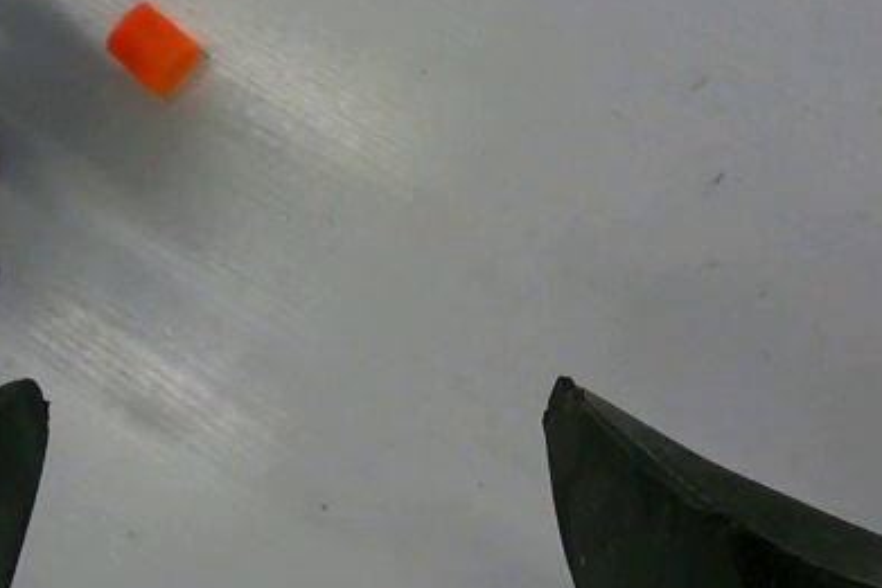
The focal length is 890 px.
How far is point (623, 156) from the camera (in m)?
0.325
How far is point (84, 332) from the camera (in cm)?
37.5
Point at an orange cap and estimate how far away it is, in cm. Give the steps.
Pixel: (152, 46)
Edges: (124, 18), (186, 80)
Size in the image = √((186 − 124)² + (80 − 18)²) = 88 px
Physical size ≈ 3.5 cm
Distance from the camera = focal length × physical size ÷ size in the image = 890 × 3.5 ÷ 88 = 35.4 cm
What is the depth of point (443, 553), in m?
0.339
